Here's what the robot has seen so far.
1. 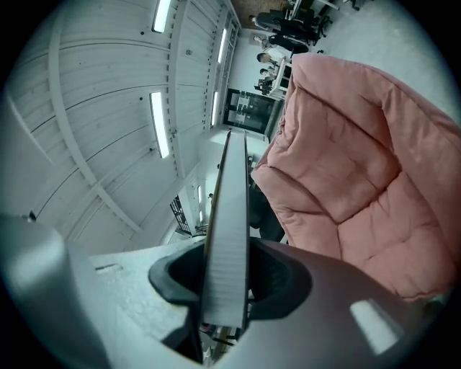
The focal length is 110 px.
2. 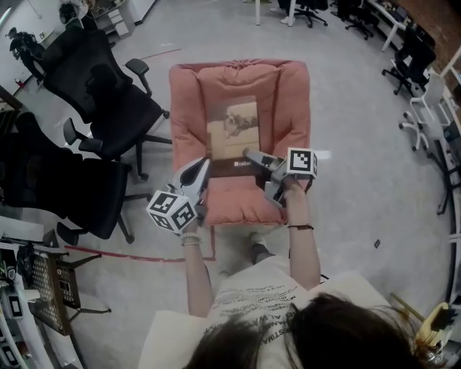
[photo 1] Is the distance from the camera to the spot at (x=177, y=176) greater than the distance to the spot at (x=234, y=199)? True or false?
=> true
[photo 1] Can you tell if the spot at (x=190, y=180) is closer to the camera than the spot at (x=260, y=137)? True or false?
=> true
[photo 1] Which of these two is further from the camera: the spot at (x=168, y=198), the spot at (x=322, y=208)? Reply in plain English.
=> Probably the spot at (x=168, y=198).
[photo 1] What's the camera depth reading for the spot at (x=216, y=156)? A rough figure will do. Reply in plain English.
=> Approximately 4.2 metres.
